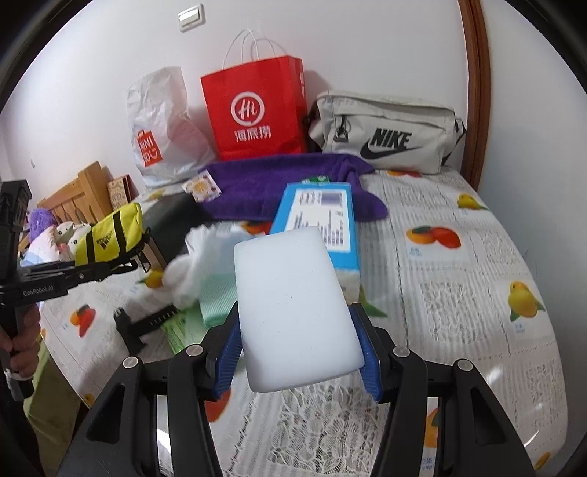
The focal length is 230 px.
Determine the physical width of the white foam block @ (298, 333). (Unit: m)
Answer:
about 0.049m
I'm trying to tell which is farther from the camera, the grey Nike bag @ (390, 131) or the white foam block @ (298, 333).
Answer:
the grey Nike bag
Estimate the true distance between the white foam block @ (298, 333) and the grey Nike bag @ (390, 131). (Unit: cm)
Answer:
about 46.9cm
